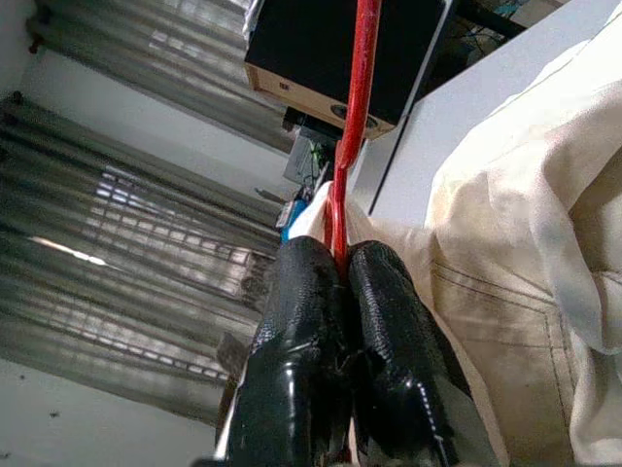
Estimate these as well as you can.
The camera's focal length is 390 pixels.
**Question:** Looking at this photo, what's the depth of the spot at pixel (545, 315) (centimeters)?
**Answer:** 16.3 cm

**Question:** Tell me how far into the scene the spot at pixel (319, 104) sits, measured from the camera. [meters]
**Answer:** 0.868 m

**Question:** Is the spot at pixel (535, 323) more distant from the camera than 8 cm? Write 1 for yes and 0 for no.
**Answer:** 1

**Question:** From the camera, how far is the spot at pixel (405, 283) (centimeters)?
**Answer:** 7.3 cm

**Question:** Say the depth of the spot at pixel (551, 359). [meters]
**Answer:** 0.162 m

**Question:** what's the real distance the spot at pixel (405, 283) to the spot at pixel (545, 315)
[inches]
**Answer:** 4.9 in

